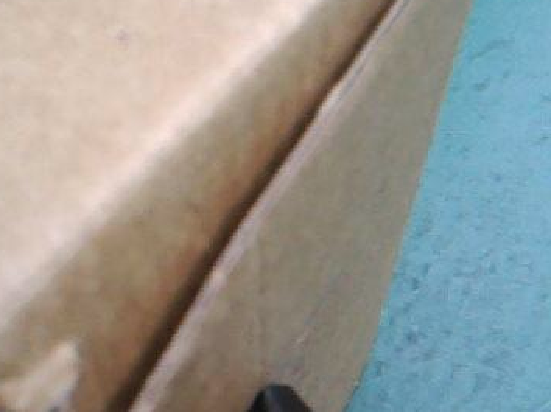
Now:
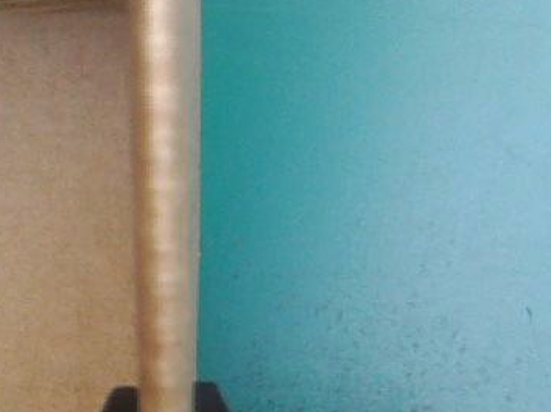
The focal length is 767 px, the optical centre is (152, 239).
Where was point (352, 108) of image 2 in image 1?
out of view
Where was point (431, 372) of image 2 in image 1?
out of view
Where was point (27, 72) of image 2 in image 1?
out of view
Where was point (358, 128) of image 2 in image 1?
out of view
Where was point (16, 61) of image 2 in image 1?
out of view
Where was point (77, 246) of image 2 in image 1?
out of view
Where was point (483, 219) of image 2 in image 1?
out of view
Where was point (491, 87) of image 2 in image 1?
out of view
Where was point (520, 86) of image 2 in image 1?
out of view
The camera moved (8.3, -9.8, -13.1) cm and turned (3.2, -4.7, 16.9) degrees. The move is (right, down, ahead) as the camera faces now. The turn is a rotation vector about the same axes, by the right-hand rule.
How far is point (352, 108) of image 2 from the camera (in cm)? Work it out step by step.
Match in image 1: out of view, so can't triangulate
Depth ≈ 43.5 cm
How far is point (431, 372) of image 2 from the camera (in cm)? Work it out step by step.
Match in image 1: out of view, so can't triangulate
Depth ≈ 36.1 cm
